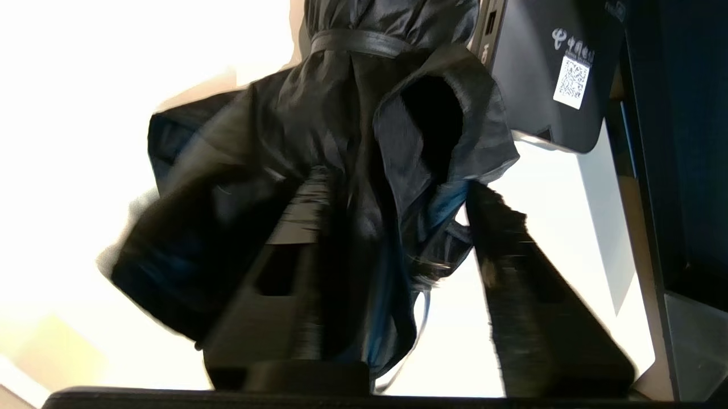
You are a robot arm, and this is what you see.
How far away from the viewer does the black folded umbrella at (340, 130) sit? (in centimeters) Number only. 12.7
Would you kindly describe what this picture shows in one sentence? A gripper's dark jaws are near a bundle of shiny black fabric that looks like a folded umbrella, lying on a white surface next to a dark device with a QR label.
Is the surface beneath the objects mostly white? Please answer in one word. Yes
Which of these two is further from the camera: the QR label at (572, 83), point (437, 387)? point (437, 387)
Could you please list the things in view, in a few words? Black folded fabric, dark device with a QR label, gripper jaws, white surface
